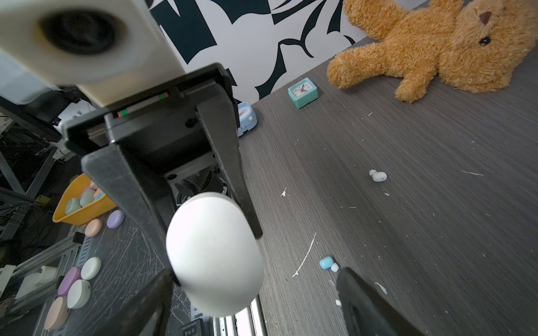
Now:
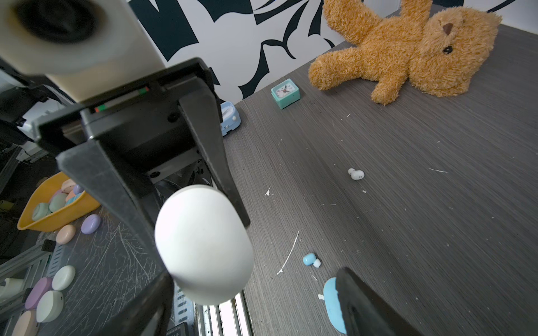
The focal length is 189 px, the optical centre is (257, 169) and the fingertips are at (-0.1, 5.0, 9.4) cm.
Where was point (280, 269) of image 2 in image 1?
[296, 271]
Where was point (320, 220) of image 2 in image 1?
[338, 223]
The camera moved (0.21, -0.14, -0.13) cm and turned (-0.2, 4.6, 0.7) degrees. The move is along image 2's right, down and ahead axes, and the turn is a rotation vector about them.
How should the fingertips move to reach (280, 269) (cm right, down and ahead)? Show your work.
In image 1: (296, 271)
Lens distortion: small
With the camera's turn undone = (296, 271) rotated by (0.2, -4.6, -0.7) degrees = (282, 268)
Shift in x = 282 - 280 = 2 px, too small to triangulate
Estimated depth ≈ 31.8 cm
Right of the camera ≈ 3.8 cm
Down from the camera ≈ 15.8 cm
From the fingertips = (right, down, depth) - fingertips = (3.8, 15.8, 31.8) - (-0.1, 5.0, 9.4) = (3.9, 10.8, 22.4) cm
Would the fingertips close on that exact spot? no
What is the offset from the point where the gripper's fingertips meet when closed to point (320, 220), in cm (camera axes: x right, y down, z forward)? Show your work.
In image 1: (338, 223)
Lens distortion: small
With the camera's turn undone = (338, 223) rotated by (0.2, -4.6, -0.7) degrees = (321, 220)
Shift in x = 321 - 320 = 1 px, too small to triangulate
Estimated depth ≈ 33.5 cm
Right of the camera ≈ 11.2 cm
Down from the camera ≈ 8.5 cm
From the fingertips = (right, down, depth) - fingertips = (11.2, 8.5, 33.5) - (-0.1, 5.0, 9.4) = (11.3, 3.5, 24.1) cm
Would the fingertips close on that exact spot? no
